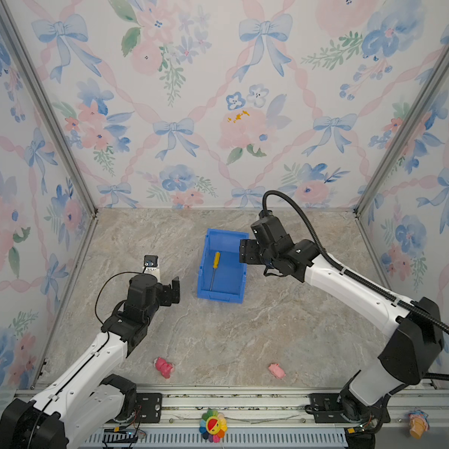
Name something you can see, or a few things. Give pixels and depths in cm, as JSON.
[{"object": "aluminium front rail frame", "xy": [189, 418], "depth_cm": 74.7}, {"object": "magenta pink toy", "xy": [166, 369], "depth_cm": 79.1}]
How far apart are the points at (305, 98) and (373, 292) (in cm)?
68.2
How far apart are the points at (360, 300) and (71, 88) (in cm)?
98.0
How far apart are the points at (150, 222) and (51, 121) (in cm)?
49.1
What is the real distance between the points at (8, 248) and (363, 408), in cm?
95.9
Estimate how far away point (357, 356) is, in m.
0.845
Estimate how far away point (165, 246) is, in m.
1.102
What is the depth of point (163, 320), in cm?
91.6
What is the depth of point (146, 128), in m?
0.973
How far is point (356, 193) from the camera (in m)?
1.191
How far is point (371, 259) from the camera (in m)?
1.077
